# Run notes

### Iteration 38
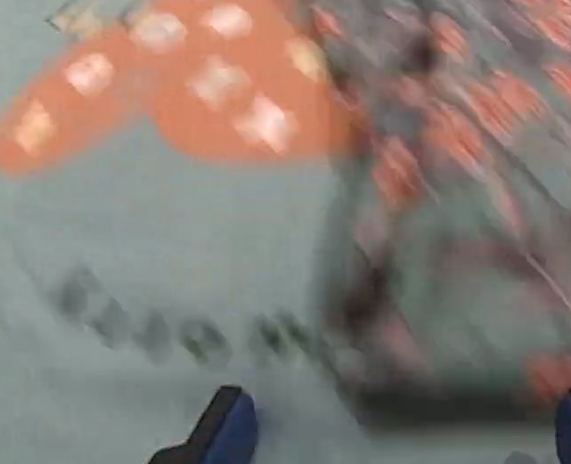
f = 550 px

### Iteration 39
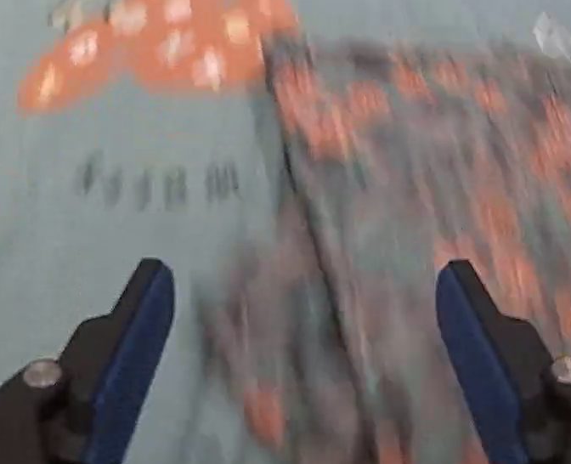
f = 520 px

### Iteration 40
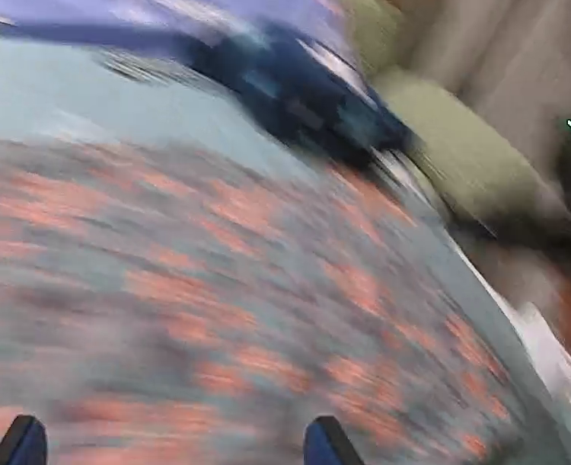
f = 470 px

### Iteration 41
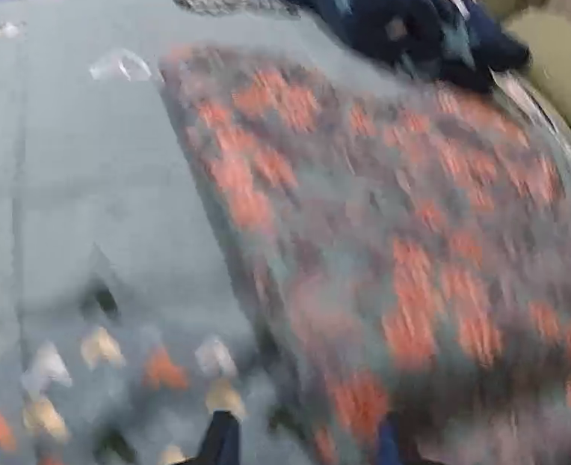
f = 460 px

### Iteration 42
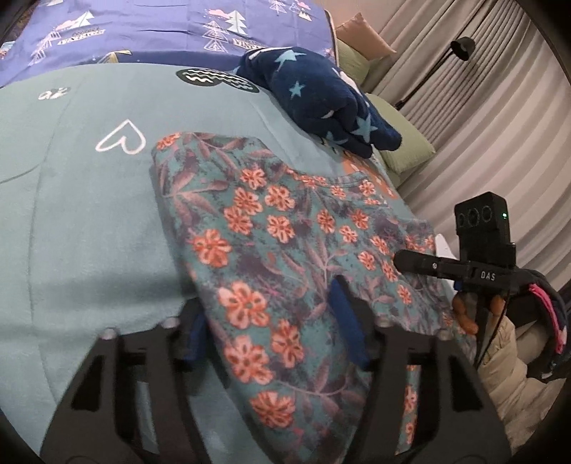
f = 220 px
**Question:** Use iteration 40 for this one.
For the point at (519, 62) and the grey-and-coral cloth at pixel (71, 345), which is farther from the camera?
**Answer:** the point at (519, 62)

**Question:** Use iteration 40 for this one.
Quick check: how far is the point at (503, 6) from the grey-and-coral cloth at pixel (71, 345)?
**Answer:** approx 1.603 m

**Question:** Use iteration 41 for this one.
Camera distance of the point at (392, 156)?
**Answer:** Roughly 0.253 m.

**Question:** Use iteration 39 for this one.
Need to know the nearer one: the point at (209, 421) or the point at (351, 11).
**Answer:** Looks like the point at (209, 421).

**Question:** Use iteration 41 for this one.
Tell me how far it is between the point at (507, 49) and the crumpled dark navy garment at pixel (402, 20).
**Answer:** About 0.113 m apart.

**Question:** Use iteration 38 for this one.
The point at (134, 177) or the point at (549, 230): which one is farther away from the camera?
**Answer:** The point at (134, 177) is more distant.

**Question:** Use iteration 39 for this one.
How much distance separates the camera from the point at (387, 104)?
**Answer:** 0.210 m.

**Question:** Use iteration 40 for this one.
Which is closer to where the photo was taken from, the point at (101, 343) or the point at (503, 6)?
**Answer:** Closer: the point at (101, 343)

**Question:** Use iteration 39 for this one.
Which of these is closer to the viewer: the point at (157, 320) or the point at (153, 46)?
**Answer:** The point at (157, 320) is closer.

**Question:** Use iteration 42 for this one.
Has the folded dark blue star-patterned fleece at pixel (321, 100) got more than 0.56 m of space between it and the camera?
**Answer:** No.

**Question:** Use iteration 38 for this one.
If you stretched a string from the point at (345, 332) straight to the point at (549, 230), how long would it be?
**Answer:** approx 0.062 m

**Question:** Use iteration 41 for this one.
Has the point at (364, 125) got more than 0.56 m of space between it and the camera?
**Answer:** No.

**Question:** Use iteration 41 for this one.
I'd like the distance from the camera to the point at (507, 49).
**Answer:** I'd estimate 0.404 m.

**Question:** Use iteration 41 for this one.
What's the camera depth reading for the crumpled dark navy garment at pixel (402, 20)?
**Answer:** 0.397 m, roughly.

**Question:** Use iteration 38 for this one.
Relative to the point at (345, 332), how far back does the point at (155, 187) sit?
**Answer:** I'd say 0.032 m.

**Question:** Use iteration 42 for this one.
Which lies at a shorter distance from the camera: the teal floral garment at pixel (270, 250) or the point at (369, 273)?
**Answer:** The teal floral garment at pixel (270, 250) is nearer.

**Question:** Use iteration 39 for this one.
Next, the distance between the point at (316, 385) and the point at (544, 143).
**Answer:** Around 0.157 m.

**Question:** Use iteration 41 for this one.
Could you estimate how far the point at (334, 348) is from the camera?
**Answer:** About 0.139 m.

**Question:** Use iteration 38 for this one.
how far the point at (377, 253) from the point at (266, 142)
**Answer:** That's roughly 0.052 m.

